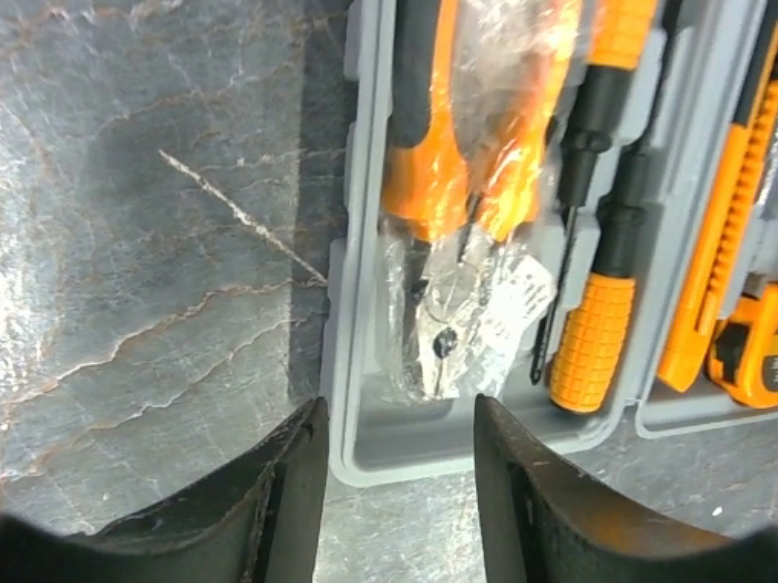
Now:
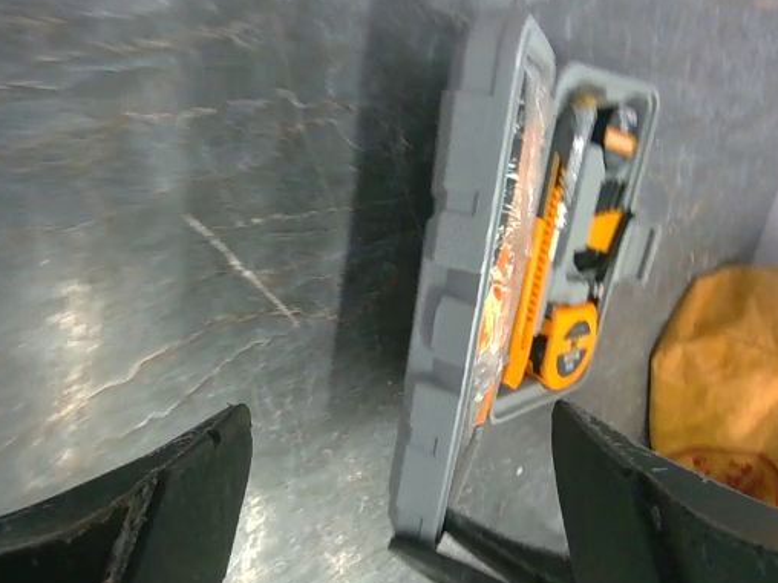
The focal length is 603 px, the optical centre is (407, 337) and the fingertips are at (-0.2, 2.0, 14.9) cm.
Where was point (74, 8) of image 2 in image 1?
out of view
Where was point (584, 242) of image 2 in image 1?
out of view
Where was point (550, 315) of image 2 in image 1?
[754, 293]
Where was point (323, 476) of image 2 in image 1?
[405, 496]
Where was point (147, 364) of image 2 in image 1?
[132, 343]
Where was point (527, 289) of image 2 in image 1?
[709, 241]
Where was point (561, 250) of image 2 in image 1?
out of view
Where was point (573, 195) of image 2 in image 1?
out of view
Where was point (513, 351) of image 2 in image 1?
[680, 332]
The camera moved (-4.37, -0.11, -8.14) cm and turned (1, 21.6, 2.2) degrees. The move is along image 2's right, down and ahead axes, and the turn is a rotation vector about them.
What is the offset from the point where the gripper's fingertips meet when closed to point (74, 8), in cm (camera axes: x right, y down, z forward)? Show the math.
Match in image 1: out of view, so can't triangulate
Depth: about 15.9 cm
Right of the camera: about -8.9 cm
Down from the camera: about -8.8 cm
Offset = (right, down, depth) - fingertips = (-8.9, -8.8, 15.9) - (-0.2, 2.0, 14.9) = (-8.7, -10.8, 1.0) cm
Between the fingers? no
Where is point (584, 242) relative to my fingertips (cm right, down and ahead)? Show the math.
Match in image 1: out of view, so can't triangulate
Depth: about 37.0 cm
Right of the camera = (x - centre x) * depth / focal length = (584 - 407) * 37.0 / 603 = 10.9 cm
Down from the camera = (y - centre y) * depth / focal length = (242 - 337) * 37.0 / 603 = -5.8 cm
Offset = (right, down, depth) - fingertips = (10.9, -5.8, 37.0) - (-0.2, 2.0, 14.9) = (11.1, -7.8, 22.1) cm
Between the fingers? no
